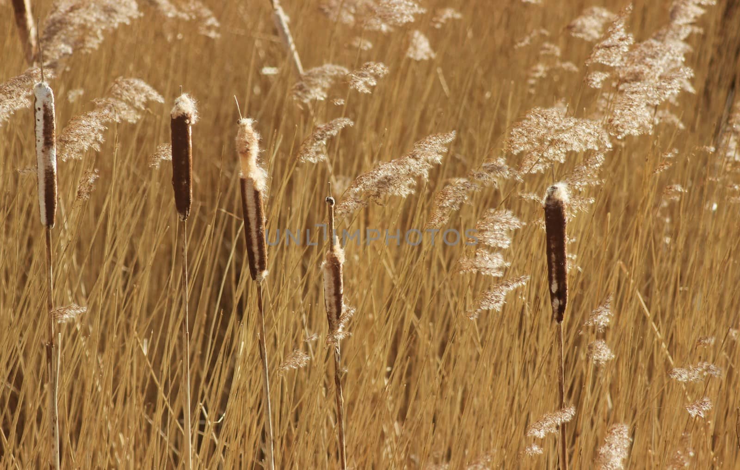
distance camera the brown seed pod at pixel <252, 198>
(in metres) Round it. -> 1.1 m.
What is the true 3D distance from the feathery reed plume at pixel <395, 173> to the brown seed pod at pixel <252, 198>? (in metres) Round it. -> 0.4 m.
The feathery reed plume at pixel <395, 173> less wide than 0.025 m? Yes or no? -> No.
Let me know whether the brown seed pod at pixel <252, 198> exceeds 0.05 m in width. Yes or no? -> No.
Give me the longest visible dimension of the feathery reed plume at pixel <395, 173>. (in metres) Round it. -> 0.2 m.
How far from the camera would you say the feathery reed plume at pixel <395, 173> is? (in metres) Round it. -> 1.5 m.
